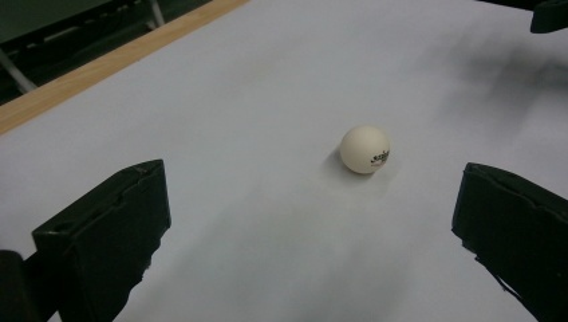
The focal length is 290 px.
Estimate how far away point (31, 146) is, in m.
0.289
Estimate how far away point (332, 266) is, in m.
0.202
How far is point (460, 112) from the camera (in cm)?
29.5
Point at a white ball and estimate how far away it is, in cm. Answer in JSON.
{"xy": [366, 145], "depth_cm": 22.4}
